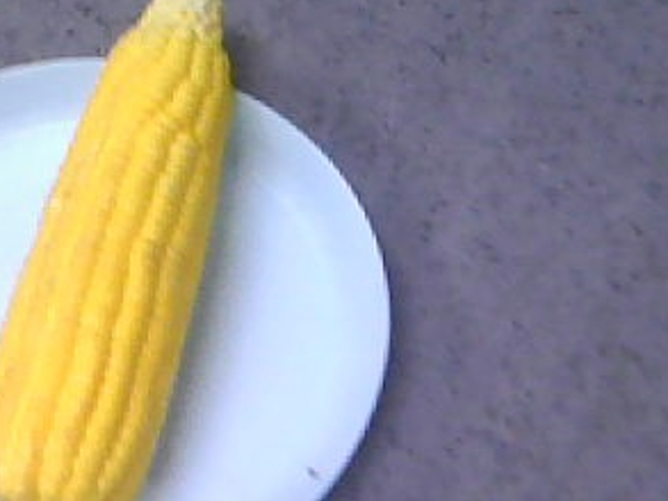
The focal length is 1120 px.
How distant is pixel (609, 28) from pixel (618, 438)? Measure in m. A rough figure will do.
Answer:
approx 0.15 m
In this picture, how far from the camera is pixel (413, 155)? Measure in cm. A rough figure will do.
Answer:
It's roughly 38 cm from the lens.
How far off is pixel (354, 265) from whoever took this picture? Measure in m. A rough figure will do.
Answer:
Its depth is about 0.34 m.
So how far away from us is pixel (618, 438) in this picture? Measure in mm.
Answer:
Looks like 341 mm.
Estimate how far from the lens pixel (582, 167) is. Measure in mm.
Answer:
I'd say 387 mm.
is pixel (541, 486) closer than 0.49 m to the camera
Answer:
yes
